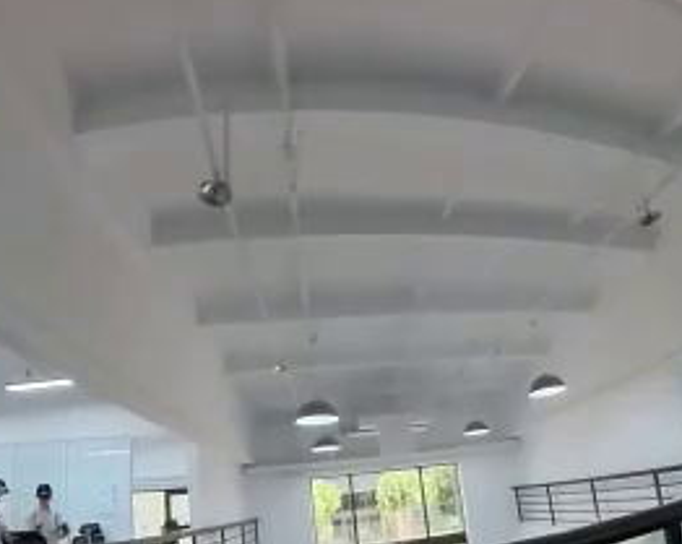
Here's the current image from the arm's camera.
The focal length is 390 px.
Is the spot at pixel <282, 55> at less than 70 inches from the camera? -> Nope.
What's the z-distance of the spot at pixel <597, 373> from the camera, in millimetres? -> Approximately 5380 millimetres.
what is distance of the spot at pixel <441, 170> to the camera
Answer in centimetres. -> Approximately 360.6 centimetres.
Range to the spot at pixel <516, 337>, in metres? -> Approximately 6.216 metres.
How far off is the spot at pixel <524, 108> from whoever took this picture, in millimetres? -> Approximately 2841 millimetres.
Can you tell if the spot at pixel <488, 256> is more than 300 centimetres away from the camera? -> Yep.
